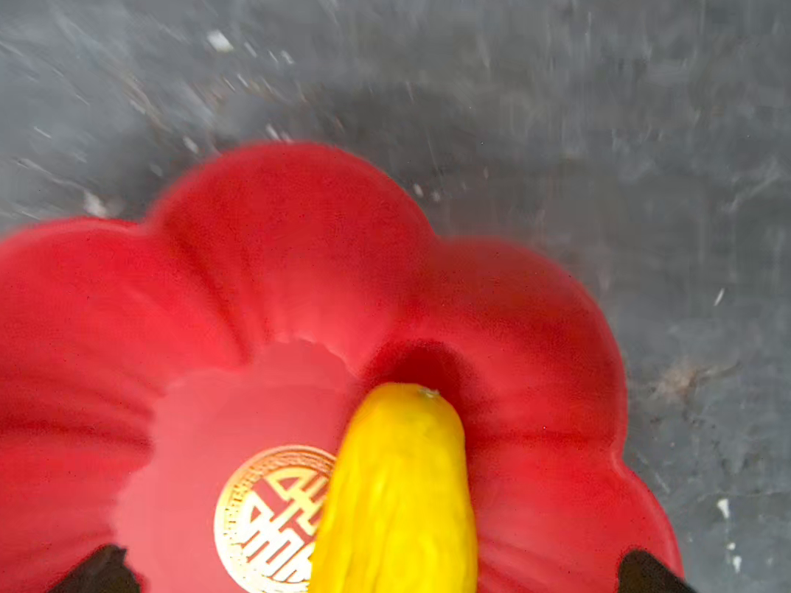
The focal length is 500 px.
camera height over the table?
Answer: 19.6 centimetres
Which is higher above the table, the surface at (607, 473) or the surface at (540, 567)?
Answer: The surface at (607, 473)
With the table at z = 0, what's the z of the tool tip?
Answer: 10.4 centimetres
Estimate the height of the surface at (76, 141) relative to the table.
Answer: 0.0 centimetres
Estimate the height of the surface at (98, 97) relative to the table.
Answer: 0.0 centimetres
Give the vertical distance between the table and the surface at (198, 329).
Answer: 1.5 centimetres
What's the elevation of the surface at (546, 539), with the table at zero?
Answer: 2.9 centimetres
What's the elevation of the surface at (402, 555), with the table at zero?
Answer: 5.3 centimetres
